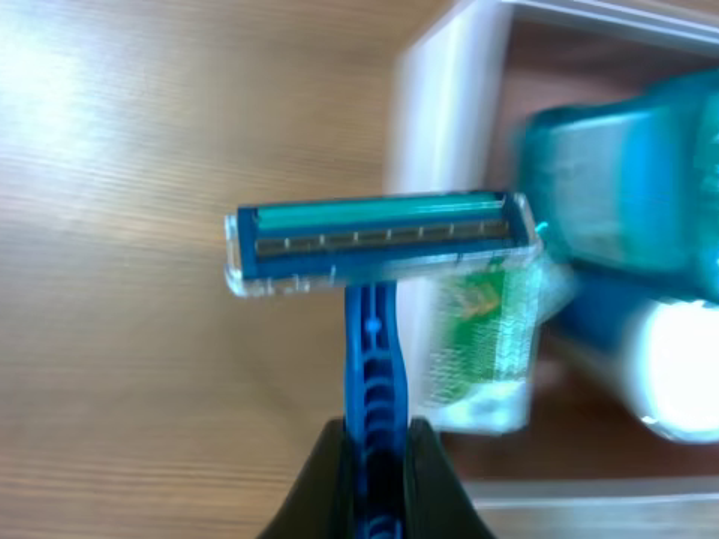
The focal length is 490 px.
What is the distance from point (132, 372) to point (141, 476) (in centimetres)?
6.0

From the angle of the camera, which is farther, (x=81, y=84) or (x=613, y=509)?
(x=613, y=509)

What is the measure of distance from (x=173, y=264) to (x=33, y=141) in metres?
0.080

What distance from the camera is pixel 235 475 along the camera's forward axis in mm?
271

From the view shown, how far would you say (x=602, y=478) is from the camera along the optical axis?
1.017 feet

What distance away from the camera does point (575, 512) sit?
1.026 feet

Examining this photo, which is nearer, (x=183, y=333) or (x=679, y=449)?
(x=183, y=333)

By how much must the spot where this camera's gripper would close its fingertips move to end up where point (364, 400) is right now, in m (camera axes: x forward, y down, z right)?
(-0.012, -0.012, -0.003)

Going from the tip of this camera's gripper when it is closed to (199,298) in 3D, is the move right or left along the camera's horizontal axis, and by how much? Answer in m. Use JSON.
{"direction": "left", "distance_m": 0.083}

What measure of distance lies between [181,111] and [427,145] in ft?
0.377

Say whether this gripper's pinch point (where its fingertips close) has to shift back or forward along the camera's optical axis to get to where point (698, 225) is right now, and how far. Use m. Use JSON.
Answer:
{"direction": "forward", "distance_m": 0.051}

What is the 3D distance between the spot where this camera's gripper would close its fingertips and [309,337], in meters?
0.168

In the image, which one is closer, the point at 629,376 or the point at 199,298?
the point at 629,376

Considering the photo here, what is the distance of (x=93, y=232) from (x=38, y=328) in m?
0.055

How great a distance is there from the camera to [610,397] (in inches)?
11.64

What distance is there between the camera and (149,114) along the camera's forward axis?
0.745 feet

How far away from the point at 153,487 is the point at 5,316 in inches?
4.51

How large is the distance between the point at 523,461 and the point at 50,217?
292mm

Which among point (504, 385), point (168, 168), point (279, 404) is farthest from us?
point (279, 404)

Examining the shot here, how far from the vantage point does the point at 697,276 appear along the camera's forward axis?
157 mm

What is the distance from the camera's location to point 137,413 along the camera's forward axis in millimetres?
256

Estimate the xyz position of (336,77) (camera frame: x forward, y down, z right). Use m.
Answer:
(0.235, -0.093, -0.011)

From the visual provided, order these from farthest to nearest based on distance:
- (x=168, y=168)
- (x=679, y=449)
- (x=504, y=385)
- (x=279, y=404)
(x=679, y=449) > (x=279, y=404) > (x=168, y=168) > (x=504, y=385)

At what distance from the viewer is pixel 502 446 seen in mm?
292

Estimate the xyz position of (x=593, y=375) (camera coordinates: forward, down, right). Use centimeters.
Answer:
(28.7, 6.4, 14.2)

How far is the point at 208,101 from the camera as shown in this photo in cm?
22.9

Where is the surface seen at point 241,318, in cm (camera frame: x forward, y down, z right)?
(25.3, 2.5, -6.0)
